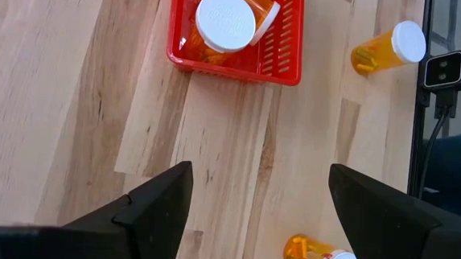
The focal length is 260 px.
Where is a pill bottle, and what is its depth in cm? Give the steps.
Location: (394, 49)
Edges: (384, 33), (392, 67)
Apparent span = √((392 − 384)² + (67 − 33)²) = 35 px
Actual span ≈ 3.9 cm
Distance = focal length × actual span ÷ apparent span = 260 × 3.9 ÷ 35 = 29.0 cm
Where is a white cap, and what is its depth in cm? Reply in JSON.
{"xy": [224, 15], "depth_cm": 19.1}
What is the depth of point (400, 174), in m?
0.351
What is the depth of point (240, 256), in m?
0.255
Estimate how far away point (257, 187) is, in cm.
26.7
